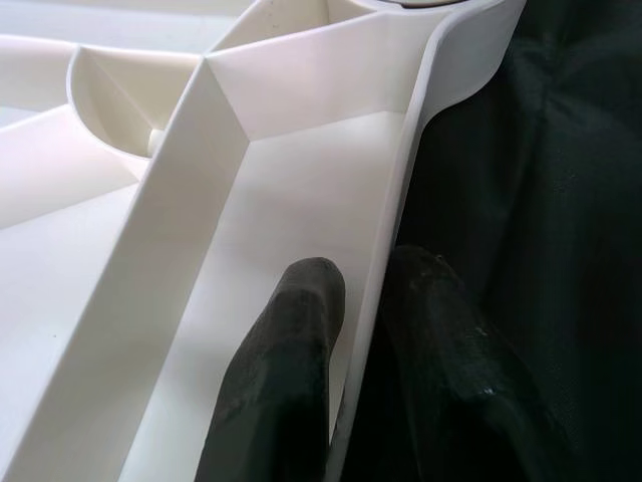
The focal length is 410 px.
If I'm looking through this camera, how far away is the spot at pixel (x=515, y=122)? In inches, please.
5.2 in.

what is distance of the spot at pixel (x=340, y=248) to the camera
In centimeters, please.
12.6 cm.

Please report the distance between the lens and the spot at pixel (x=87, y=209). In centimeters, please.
15.5 cm.

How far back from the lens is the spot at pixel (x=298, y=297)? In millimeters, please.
73 mm.

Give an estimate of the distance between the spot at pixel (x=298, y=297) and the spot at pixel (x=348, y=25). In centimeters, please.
8.3 cm.

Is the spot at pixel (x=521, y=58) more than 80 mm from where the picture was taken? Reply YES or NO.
YES.

